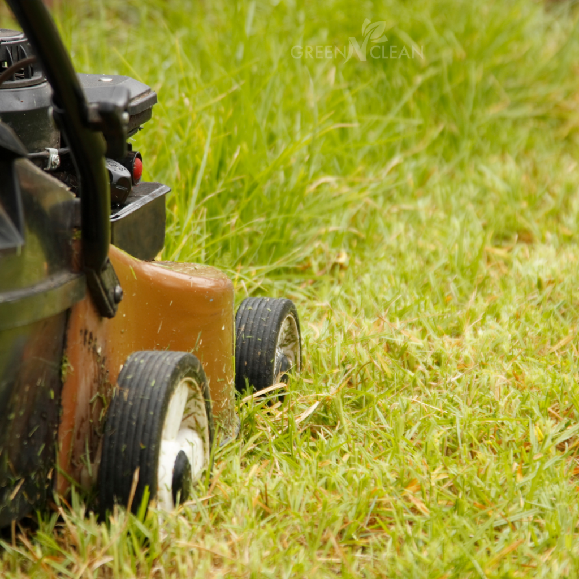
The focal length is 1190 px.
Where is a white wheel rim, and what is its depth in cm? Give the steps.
Pixel: (182, 439)
Opposite edges: (167, 509), (194, 381)
Apparent span = sqrt((194 - 167)^2 + (509 - 381)^2) = 131 px
Physical span: about 14.5 cm
Depth = focal length * physical span / apparent span = 1190 * 14.5 / 131 = 131.7 cm
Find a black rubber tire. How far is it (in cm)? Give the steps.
Pixel: (142, 423)
Opposite edges: (103, 515), (171, 352)
Apparent span = sqrt((171 - 103)^2 + (515 - 352)^2) = 177 px
Physical span: about 18.4 cm
Depth = focal length * physical span / apparent span = 1190 * 18.4 / 177 = 123.7 cm
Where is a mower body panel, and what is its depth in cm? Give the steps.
Pixel: (135, 329)
Opposite edges: (57, 487), (217, 269)
Apparent span = sqrt((217 - 57)^2 + (487 - 269)^2) = 270 px
Physical span: about 30.0 cm
Depth = focal length * physical span / apparent span = 1190 * 30.0 / 270 = 132.2 cm
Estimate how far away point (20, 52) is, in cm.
131.0
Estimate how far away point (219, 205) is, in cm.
197.6
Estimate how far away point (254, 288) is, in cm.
187.7
